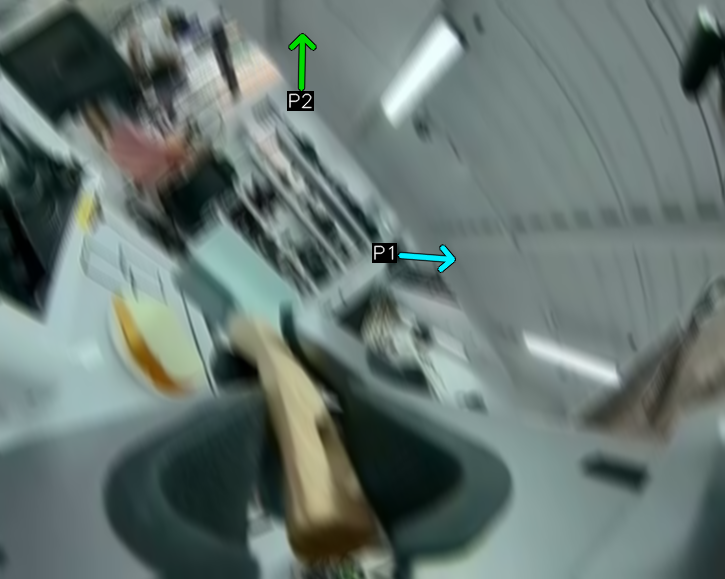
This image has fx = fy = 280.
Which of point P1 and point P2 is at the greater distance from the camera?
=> point P1
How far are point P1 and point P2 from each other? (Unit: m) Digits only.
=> 3.65
